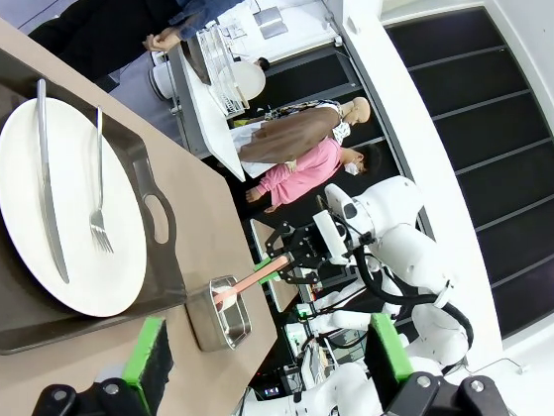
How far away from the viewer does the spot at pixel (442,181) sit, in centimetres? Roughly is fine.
446

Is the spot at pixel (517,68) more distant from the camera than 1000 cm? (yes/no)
no

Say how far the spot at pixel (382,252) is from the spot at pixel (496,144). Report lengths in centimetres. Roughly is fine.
485

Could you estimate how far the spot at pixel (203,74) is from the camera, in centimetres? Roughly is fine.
163

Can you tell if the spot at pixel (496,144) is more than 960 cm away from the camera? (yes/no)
no

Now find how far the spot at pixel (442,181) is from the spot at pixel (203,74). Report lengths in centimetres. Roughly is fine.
381

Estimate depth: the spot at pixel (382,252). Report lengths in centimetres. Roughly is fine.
66

